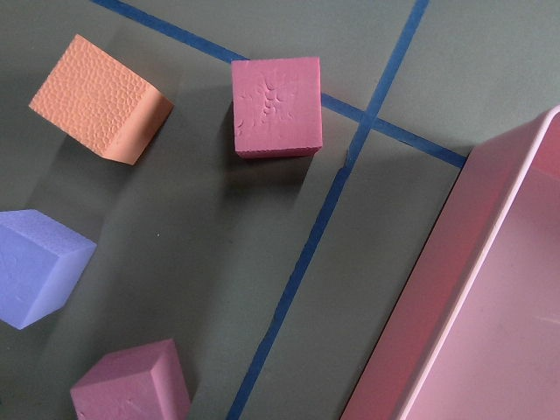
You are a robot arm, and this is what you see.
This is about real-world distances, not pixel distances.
From point <292, 166> to point <264, 38> it is 11 centimeters.
The camera sees point <291, 388> at a depth of 34 centimeters.
The camera depth at point <521, 48> is 33 centimeters.
The estimated depth of point <482, 98> from the camera is 33 centimeters.
